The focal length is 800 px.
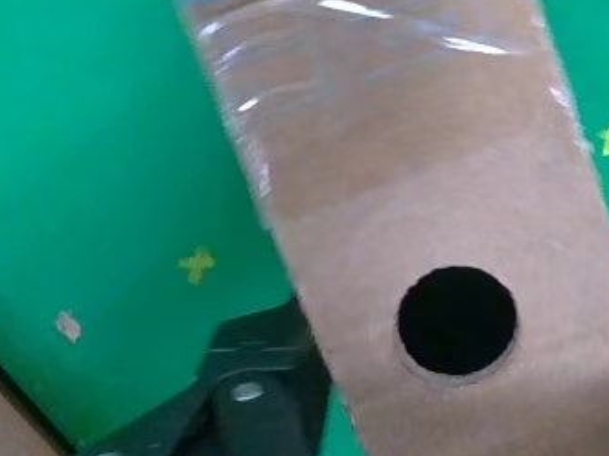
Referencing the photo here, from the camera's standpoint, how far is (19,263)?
1.171 ft

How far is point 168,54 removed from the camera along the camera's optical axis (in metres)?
0.349

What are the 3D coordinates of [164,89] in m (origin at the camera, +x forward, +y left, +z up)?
(0.351, 0.056, 0.057)

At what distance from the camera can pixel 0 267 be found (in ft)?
1.171

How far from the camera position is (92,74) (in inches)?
13.74

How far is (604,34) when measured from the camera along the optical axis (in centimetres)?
36.8

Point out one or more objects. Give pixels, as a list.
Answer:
- box [394, 57]

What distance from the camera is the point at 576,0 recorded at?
1.198ft

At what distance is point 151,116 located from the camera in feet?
1.155

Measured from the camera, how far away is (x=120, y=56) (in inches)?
13.73
